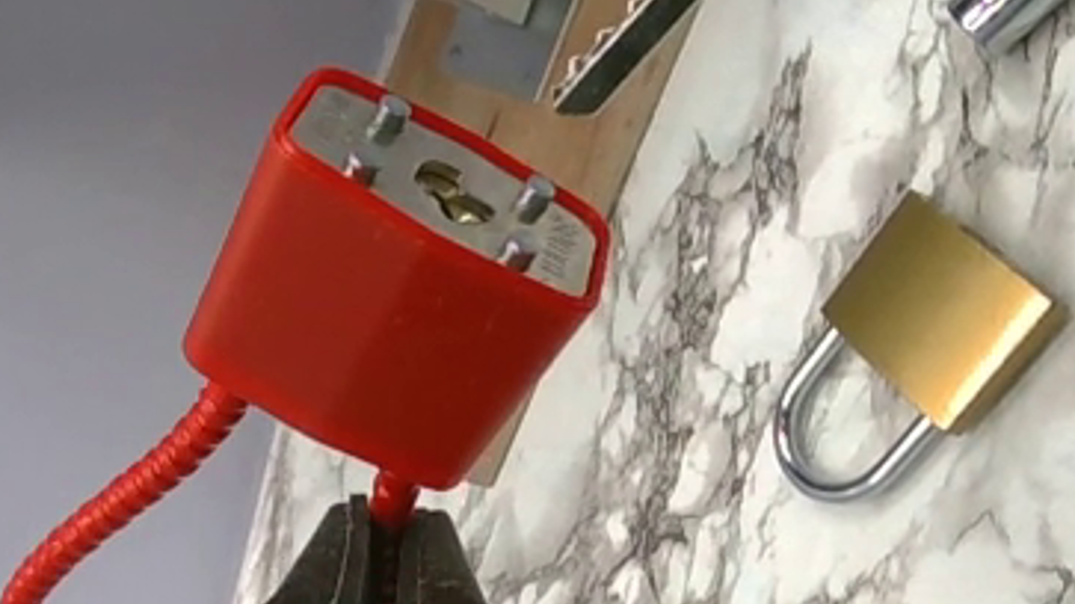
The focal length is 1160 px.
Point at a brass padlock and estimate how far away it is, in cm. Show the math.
Pixel: (931, 306)
Opposite edges: (801, 490), (991, 251)
Size in the image = sqrt((991 - 801)^2 + (490 - 251)^2) = 305 px
Real size ≈ 9.9 cm
Distance = focal length * real size / size in the image = 1160 * 9.9 / 305 = 37.7 cm
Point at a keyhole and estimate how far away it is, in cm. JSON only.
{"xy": [439, 179], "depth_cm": 10.7}
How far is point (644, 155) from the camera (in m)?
0.505
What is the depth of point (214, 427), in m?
0.132
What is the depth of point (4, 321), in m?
0.643
